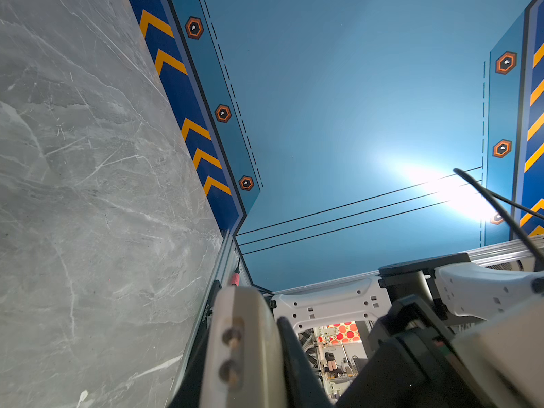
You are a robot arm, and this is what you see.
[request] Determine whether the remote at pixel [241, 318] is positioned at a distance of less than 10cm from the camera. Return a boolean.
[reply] True
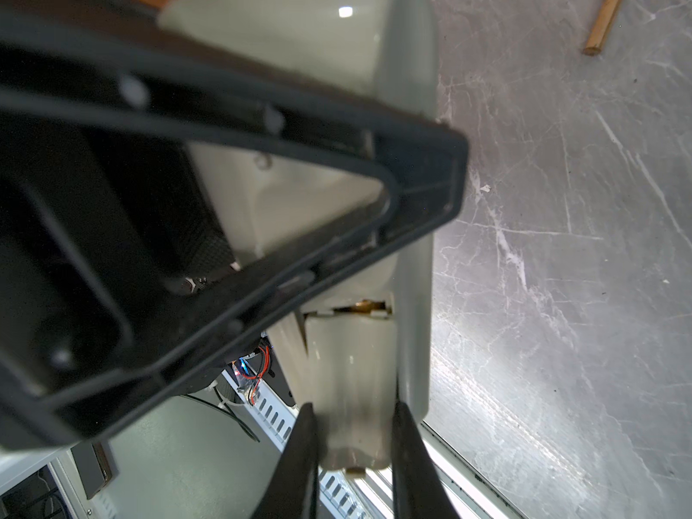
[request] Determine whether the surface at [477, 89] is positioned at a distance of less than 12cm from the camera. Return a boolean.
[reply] False
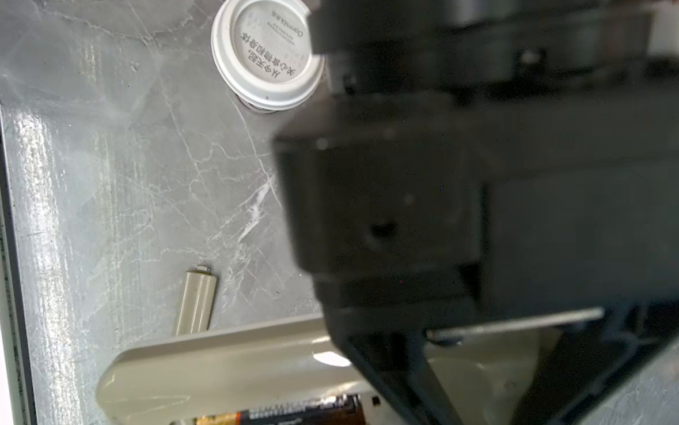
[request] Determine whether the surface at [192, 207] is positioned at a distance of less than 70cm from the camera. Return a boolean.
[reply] True
